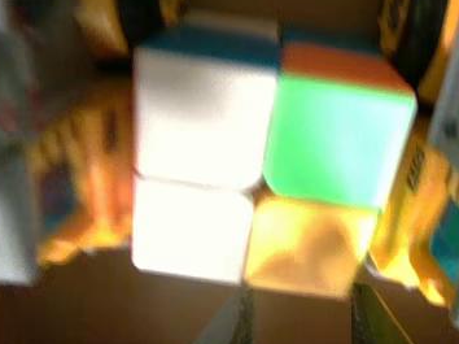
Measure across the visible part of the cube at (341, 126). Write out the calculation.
Real size ~ 2.5 cm
Endpoints: (273, 115), (406, 138)
Size in the image = sqrt((406 - 273)**2 + (138 - 115)**2) = 135 px
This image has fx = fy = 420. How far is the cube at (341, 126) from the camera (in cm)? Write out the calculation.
Distance from the camera = focal length * real size / size in the image = 420 * 2.5 / 135 = 7.8 cm
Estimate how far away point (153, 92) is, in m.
0.074
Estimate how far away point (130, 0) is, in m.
0.084
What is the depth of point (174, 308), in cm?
16.4
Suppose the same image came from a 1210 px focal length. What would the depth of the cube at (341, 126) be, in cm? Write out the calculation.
Distance from the camera = focal length * real size / size in the image = 1210 * 2.5 / 135 = 22.4 cm
